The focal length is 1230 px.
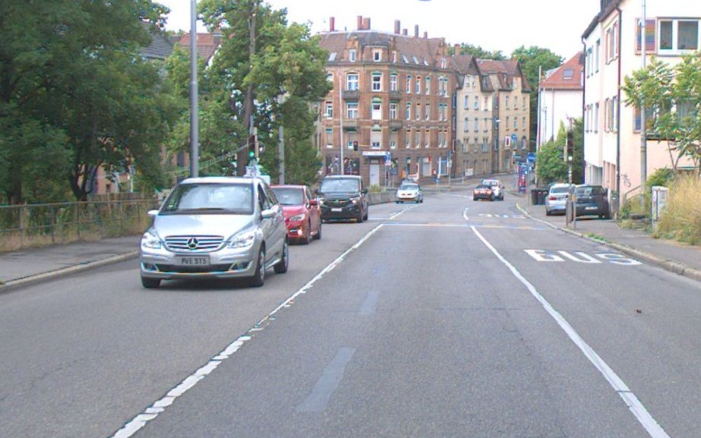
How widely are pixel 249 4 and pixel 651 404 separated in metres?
54.9

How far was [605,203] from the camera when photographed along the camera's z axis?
50653mm

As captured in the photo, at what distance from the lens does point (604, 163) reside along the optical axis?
2242 inches

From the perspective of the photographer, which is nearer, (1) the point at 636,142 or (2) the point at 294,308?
(2) the point at 294,308

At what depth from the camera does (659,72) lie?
4104cm

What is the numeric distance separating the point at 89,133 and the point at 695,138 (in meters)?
23.1

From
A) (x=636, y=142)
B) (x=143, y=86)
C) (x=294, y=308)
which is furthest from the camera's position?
(x=636, y=142)

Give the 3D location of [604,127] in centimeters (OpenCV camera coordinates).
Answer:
(1202, -413, 5723)

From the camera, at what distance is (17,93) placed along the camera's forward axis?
42.9 meters

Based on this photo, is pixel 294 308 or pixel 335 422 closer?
pixel 335 422

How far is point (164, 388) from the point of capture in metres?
9.49

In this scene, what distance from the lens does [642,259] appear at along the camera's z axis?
26005 mm

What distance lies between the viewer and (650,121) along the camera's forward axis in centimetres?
4167

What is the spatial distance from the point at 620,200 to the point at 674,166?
698 cm

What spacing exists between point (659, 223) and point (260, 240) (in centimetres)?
2055

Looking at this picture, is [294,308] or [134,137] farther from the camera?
[134,137]

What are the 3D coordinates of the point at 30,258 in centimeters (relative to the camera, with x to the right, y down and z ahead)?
(-602, 71, 2412)

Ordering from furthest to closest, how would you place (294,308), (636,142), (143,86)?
(636,142) → (143,86) → (294,308)

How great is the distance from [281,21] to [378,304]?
4981 centimetres

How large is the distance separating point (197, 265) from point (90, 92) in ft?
61.9

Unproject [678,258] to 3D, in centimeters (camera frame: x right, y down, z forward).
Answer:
(660, 78, 2424)

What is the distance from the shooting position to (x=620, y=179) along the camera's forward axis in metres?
47.7

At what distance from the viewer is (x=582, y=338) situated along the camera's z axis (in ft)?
39.6
